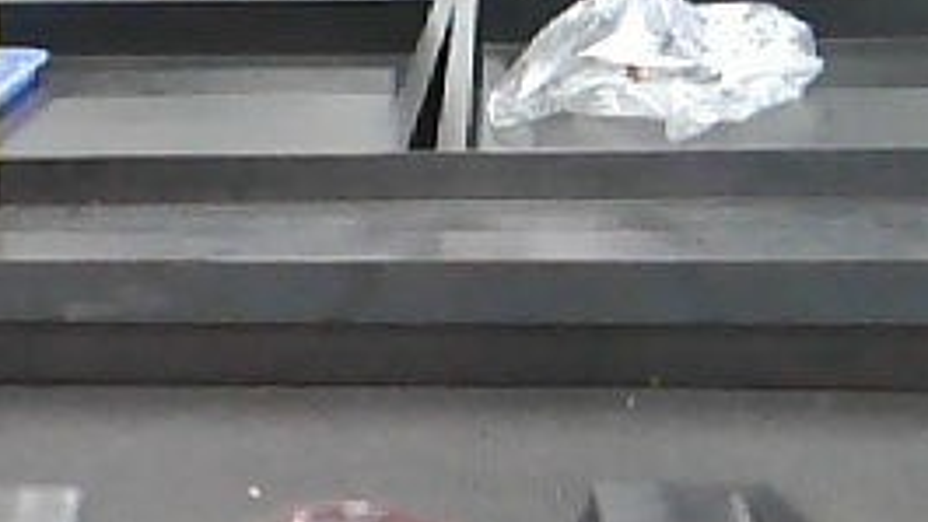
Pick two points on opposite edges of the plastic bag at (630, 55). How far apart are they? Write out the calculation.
Actual size ≈ 26.4 cm
Edges: (526, 49), (820, 67)
Apparent size = sqrt((820 - 526)^2 + (67 - 49)^2) = 295 px
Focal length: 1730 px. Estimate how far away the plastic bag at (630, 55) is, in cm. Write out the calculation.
Distance from the camera = focal length * actual size / apparent size = 1730 * 26.4 / 295 = 154.8 cm
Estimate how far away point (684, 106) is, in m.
1.50
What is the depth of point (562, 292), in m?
0.91
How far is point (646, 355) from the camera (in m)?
0.92
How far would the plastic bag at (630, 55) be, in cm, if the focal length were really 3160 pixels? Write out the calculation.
Distance from the camera = focal length * actual size / apparent size = 3160 * 26.4 / 295 = 282.8 cm
